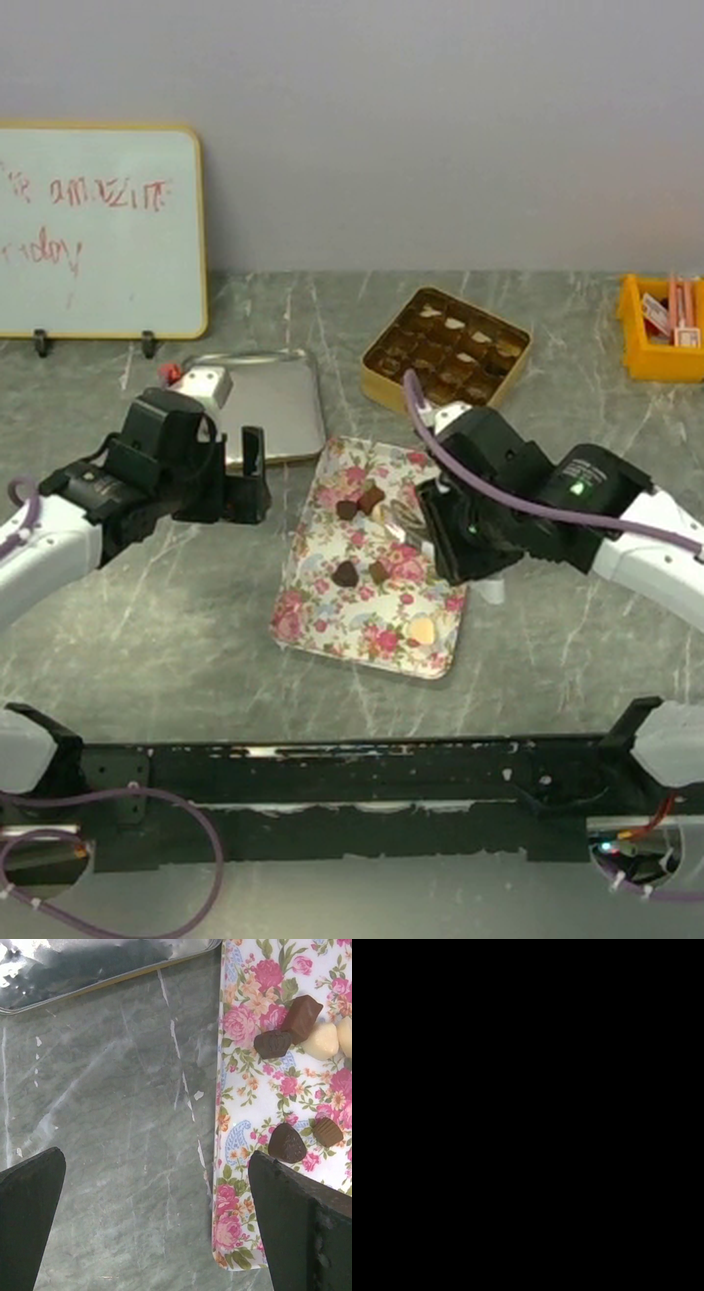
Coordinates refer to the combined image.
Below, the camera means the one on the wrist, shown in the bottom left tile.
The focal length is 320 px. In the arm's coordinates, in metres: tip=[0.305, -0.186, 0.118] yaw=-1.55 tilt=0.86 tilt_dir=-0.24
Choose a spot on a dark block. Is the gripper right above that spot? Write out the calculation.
Dark block: pixel (301, 1016)
Spot straight below the gripper: (122, 1130)
Error right in the picture ≈ 0.142 m
Error up in the picture ≈ 0.093 m
Picture right, in the arm's axes = (cos(yaw), sin(yaw)) = (cos(-1.55), sin(-1.55)) = (0.021, -1.000)
Picture up, in the arm's axes = (-sin(yaw), cos(yaw)) = (1.000, 0.021)
Move = error right × picture right + error up × picture up = 0.142 × (0.021, -1.000) + 0.093 × (1.000, 0.021) = (0.096, -0.140) m
Goal = tip + move = (0.305, -0.186) + (0.096, -0.140) = (0.401, -0.326) m
Length of the move = √(0.096² + (-0.140)²) = 0.170 m
Lined up (within 0.02 m)? 0.170 ≥ 0.02, so no
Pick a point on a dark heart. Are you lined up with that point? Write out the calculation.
Dark heart: pixel (286, 1144)
Spot straight below the gripper: (122, 1130)
Error right in the picture ≈ 0.137 m
Error up in the picture ≈ -0.013 m
Picture right, in the arm's axes = (cos(yaw), sin(yaw)) = (cos(-1.55), sin(-1.55)) = (0.021, -1.000)
Picture up, in the arm's axes = (-sin(yaw), cos(yaw)) = (1.000, 0.021)
Move = error right × picture right + error up × picture up = 0.137 × (0.021, -1.000) + (-0.013) × (1.000, 0.021) = (-0.010, -0.137) m
Goal = tip + move = (0.305, -0.186) + (-0.010, -0.137) = (0.295, -0.323) m
Length of the move = √((-0.010)² + (-0.137)²) = 0.137 m
Lined up (within 0.02 m)? 0.137 ≥ 0.02, so no
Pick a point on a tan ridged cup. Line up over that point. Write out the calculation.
Tan ridged cup: pixel (327, 1131)
Spot straight below the gripper: (122, 1130)
Error right in the picture ≈ 0.175 m
Error up in the picture ≈ -0.003 m
Picture right, in the arm's axes = (cos(yaw), sin(yaw)) = (cos(-1.55), sin(-1.55)) = (0.021, -1.000)
Picture up, in the arm's axes = (-sin(yaw), cos(yaw)) = (1.000, 0.021)
Move = error right × picture right + error up × picture up = 0.175 × (0.021, -1.000) + (-0.003) × (1.000, 0.021) = (0.001, -0.175) m
Goal = tip + move = (0.305, -0.186) + (0.001, -0.175) = (0.306, -0.361) m
Length of the move = √(0.001² + (-0.175)²) = 0.175 m
Lined up to begin with (within 0.02 m)? 0.175 ≥ 0.02, so no
